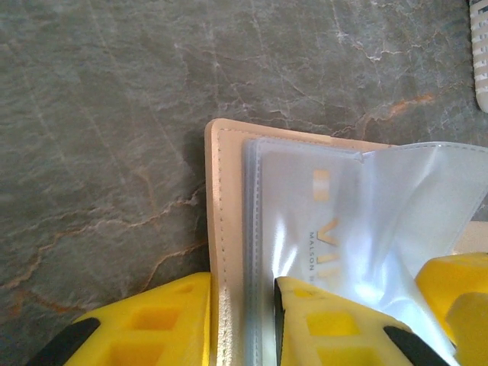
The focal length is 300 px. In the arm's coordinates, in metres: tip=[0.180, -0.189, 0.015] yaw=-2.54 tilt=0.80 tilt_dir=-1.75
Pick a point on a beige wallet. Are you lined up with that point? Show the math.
Beige wallet: pixel (226, 135)
Spot straight below the gripper: (244, 294)
Offset right in the picture ~ -0.007 m
Offset up in the picture ~ 0.050 m
Picture right, in the arm's axes = (cos(yaw), sin(yaw)) = (cos(-2.54), sin(-2.54)) = (-0.824, -0.566)
Picture up, in the arm's axes = (-sin(yaw), cos(yaw)) = (0.566, -0.824)
Move = offset right * picture right + offset up * picture up = -0.007 * (-0.824, -0.566) + 0.050 * (0.566, -0.824) = (0.034, -0.037) m
New position = tip + move = (0.180, -0.189) + (0.034, -0.037) = (0.214, -0.226) m
Length of the move = sqrt(0.034**2 + (-0.037)**2) = 0.050 m
Lined up (within 0.02 m)? 0.050 >= 0.02, so no
